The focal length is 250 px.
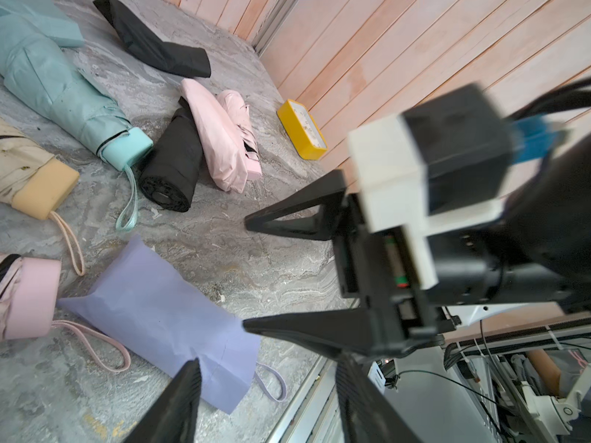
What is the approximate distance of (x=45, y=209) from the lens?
181mm

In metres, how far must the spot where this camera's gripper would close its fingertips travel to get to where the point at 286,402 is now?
0.246

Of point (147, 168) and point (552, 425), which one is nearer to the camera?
point (147, 168)

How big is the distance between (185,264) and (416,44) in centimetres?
69.8

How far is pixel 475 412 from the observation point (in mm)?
665

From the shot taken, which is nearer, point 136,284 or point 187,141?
point 136,284

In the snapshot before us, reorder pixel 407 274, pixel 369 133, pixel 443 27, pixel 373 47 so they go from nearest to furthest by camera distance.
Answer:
pixel 369 133 → pixel 407 274 → pixel 443 27 → pixel 373 47

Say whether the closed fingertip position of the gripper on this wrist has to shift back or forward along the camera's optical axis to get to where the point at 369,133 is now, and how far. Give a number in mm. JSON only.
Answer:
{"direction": "forward", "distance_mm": 21}

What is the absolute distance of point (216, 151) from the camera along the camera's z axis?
1.071ft

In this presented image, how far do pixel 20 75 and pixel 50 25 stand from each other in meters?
0.088

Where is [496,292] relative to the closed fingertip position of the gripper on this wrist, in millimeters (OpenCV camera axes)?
(127, -13, 65)

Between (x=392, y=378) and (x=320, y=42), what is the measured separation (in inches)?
31.07

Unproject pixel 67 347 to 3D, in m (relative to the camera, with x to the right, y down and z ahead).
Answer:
(-0.175, 0.091, 0.171)

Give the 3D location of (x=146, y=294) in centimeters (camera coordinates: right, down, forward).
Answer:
(-12.4, 5.7, 19.3)

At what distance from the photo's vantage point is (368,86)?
69.9cm

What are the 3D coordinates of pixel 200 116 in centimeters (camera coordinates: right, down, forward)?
(-13.5, -13.8, 33.9)

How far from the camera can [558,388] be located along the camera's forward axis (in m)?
0.944

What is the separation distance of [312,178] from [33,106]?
0.489m

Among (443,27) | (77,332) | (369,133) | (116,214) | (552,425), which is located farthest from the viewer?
(552,425)

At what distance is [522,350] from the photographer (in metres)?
0.623

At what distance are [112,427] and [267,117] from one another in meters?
0.564

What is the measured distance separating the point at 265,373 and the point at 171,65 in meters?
0.444

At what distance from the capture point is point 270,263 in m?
0.373

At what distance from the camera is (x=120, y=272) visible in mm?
186

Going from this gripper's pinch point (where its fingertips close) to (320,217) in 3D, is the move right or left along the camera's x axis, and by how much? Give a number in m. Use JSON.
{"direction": "right", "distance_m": 0.028}

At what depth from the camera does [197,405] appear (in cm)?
8.4

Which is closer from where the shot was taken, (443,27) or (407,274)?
(407,274)
